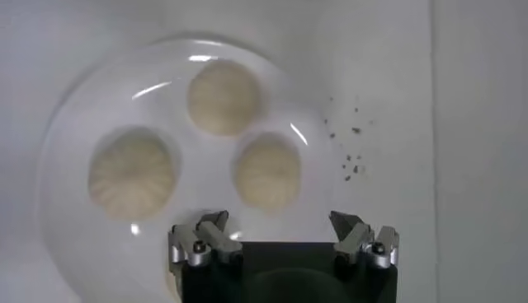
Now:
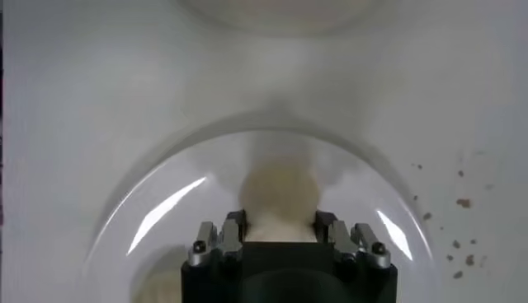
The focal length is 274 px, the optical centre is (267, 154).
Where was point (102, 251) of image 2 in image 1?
[69, 119]
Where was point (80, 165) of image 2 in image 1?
[46, 46]
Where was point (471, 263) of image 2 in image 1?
[357, 171]
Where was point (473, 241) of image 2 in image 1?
[359, 157]
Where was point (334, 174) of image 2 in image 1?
[271, 90]
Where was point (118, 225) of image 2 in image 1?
[87, 99]
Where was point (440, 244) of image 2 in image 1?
[338, 156]
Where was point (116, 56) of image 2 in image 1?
out of view
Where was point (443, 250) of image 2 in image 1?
[340, 161]
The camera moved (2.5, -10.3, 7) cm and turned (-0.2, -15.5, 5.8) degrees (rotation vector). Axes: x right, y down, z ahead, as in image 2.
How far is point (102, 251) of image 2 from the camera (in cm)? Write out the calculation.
Same point in image 1: (69, 119)
Lens distortion: small
Corrected for the turn = (69, 119) rotated by (0.2, 15.5, -5.8) degrees = (163, 137)
Disparity in y = 137 - 251 = -114 px
Pixels from centre = 137 - 154 = -17 px
Depth = (focal length × move down - pixels from centre × move ahead) / disparity = (274 × (-10.3) - (-17) × 7) / (-114) = (-2822.2 - (-119)) / (-114) = -2703.2 / (-114) = 23.7 cm
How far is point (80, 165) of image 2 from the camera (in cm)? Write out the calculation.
Same point in image 1: (46, 46)
Lens distortion: small
Corrected for the turn = (46, 46) rotated by (0.2, 15.5, -5.8) degrees = (141, 78)
Disparity in y = 78 - 165 = -87 px
Pixels from centre = 78 - 154 = -76 px
Depth = (focal length × move down - pixels from centre × move ahead) / disparity = (274 × (-10.3) - (-76) × 7) / (-87) = (-2822.2 - (-532)) / (-87) = -2290.2 / (-87) = 26.3 cm
